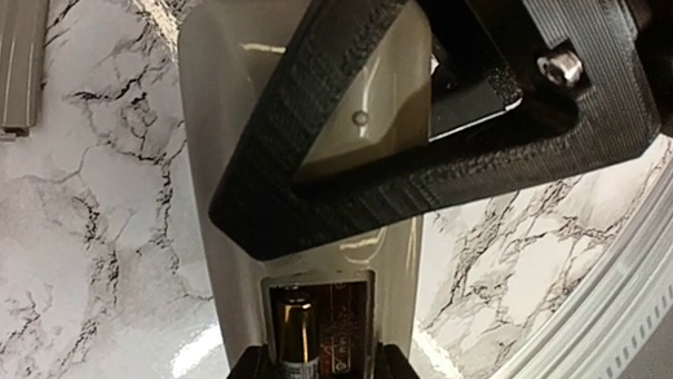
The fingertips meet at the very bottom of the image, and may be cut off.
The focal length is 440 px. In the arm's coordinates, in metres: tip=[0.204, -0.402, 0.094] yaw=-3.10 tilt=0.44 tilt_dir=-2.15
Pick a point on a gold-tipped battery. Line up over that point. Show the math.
Gold-tipped battery: pixel (297, 324)
Going straight down, the gripper lands at: (322, 365)
Gap right in the picture ≈ -0.006 m
Gap up in the picture ≈ 0.013 m
Picture right, in the arm's axes = (cos(yaw), sin(yaw)) = (cos(-3.10), sin(-3.10)) = (-0.999, -0.042)
Picture up, in the arm's axes = (-sin(yaw), cos(yaw)) = (0.042, -0.999)
Move = gap right × picture right + gap up × picture up = -0.006 × (-0.999, -0.042) + 0.013 × (0.042, -0.999) = (0.007, -0.013) m
Goal = tip + move = (0.204, -0.402) + (0.007, -0.013) = (0.211, -0.415) m
Distance to move = √(0.007² + (-0.013)²) = 0.015 m
Lined up before moving (within 0.02 m)? 0.015 < 0.02, so yes
